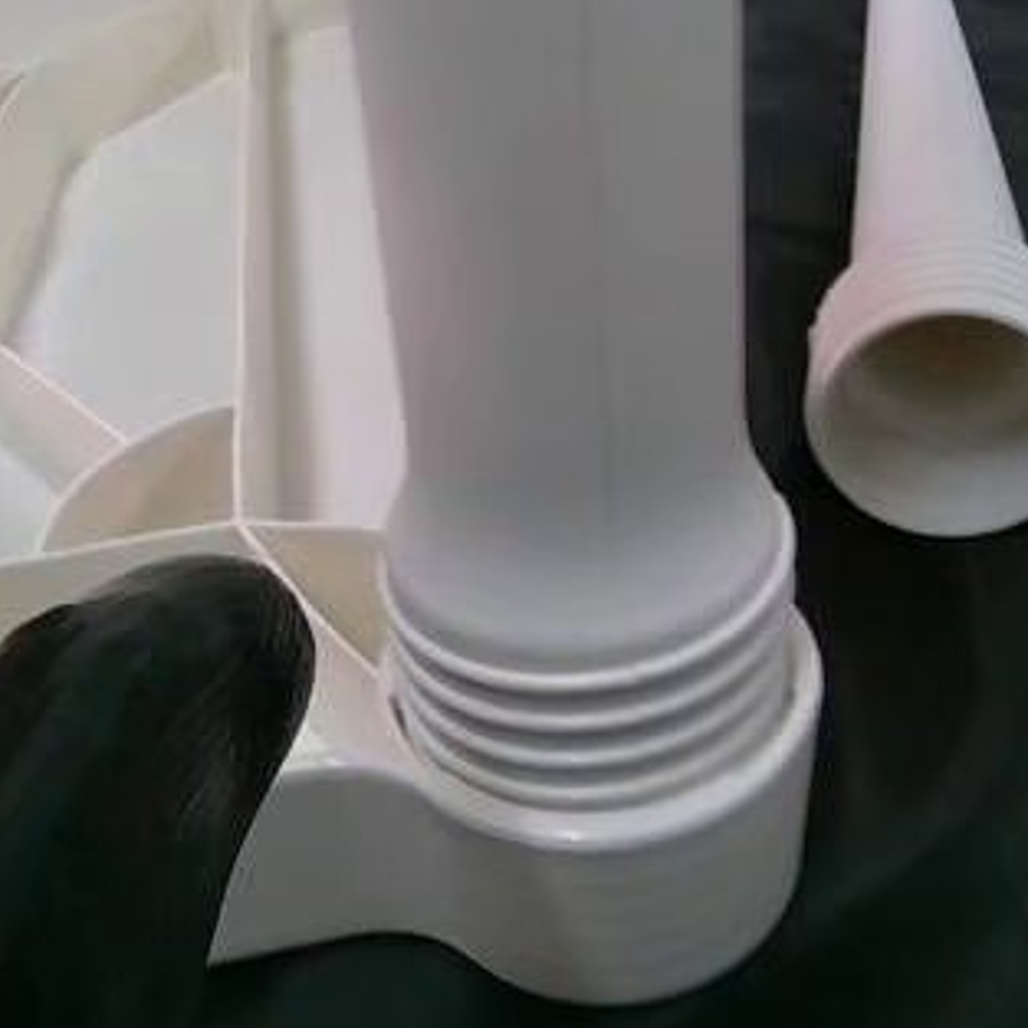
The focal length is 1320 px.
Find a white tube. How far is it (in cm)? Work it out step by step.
Position in the image: (596, 635)
Edge pixels: (397, 332), (740, 302)
Apparent size = √((740 - 397)² + (332 - 302)²) = 344 px
True size ≈ 3.3 cm
Depth = focal length · true size / apparent size = 1320 · 3.3 / 344 = 12.7 cm
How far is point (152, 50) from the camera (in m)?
0.457
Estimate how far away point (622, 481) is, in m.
0.127
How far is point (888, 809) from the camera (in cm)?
19.2
